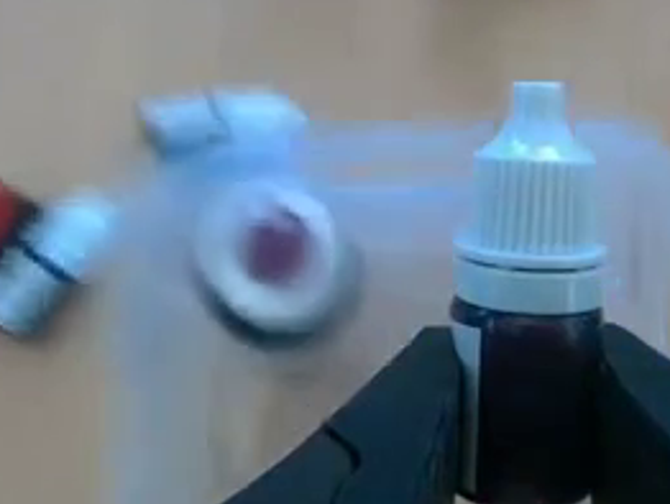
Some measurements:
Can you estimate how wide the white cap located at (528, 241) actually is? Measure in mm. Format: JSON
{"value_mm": 14}
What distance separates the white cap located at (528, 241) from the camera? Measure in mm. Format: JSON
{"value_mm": 95}
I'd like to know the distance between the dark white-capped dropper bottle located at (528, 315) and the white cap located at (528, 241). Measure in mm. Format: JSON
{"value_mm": 8}
